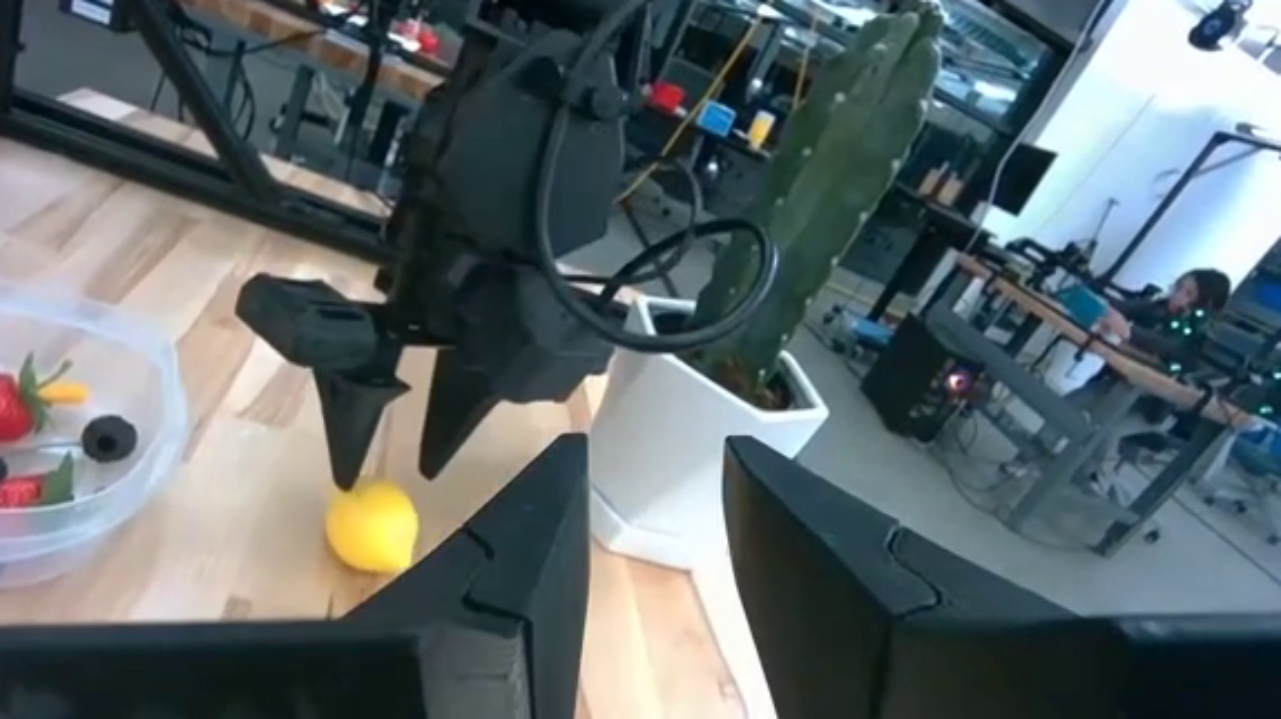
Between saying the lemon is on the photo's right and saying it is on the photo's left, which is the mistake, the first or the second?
the first
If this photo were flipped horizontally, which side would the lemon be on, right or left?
right
